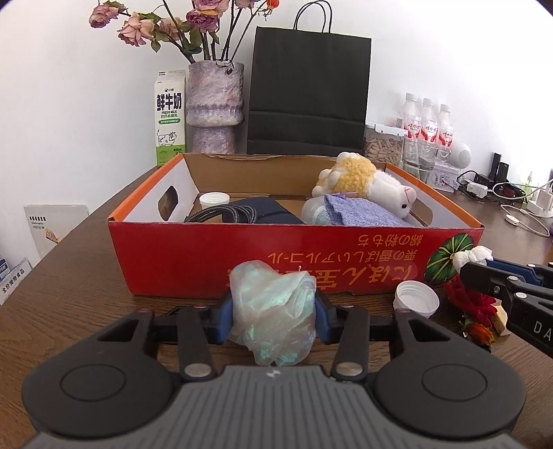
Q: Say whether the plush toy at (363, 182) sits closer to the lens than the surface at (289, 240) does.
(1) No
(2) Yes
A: 1
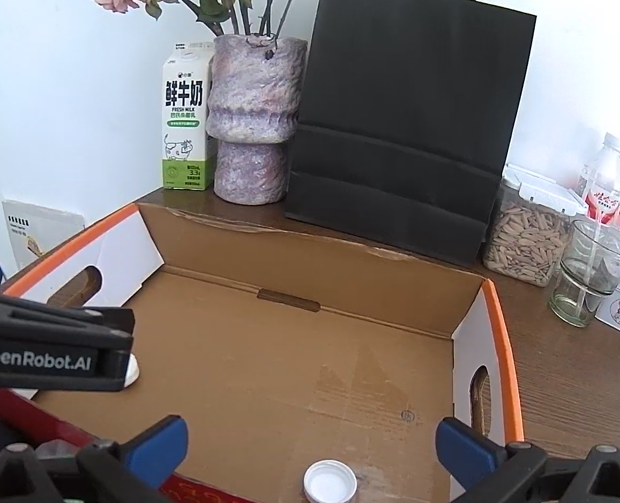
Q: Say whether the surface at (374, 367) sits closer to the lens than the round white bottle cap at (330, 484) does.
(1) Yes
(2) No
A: 2
